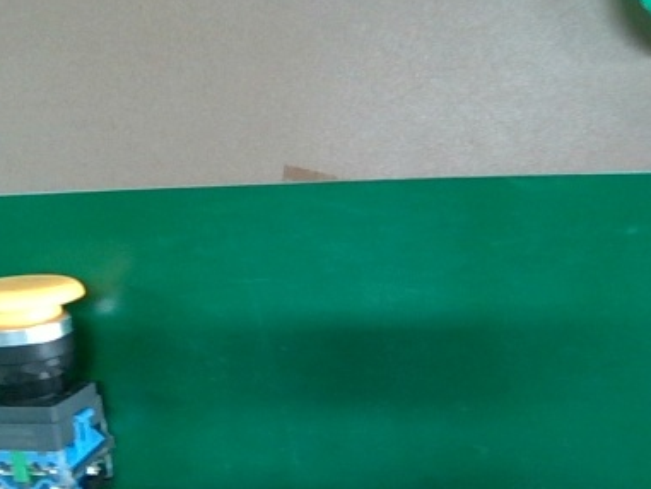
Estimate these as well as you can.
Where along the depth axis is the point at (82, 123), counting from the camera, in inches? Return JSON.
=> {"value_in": 12.2}
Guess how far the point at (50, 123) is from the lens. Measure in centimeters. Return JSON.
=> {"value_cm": 31.4}
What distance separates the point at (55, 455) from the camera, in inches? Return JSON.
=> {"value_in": 8.2}
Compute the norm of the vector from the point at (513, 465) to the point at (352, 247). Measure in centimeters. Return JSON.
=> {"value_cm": 9.1}
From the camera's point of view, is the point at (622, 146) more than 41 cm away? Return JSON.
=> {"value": false}
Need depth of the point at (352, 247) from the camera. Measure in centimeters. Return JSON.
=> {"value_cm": 21.8}
